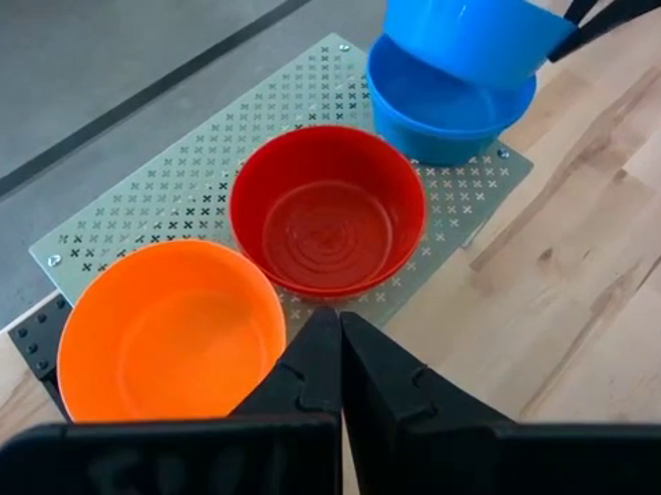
estimated depth of the point at (x=181, y=116) ... 161.0 centimeters
estimated depth of the point at (x=368, y=149) ... 28.3 centimeters
estimated depth of the point at (x=137, y=267) ... 23.9 centimeters
estimated depth of the point at (x=168, y=74) ... 169.4 centimeters
estimated depth of the point at (x=358, y=208) ... 29.8 centimeters
estimated depth of the point at (x=22, y=150) ... 154.8 centimeters
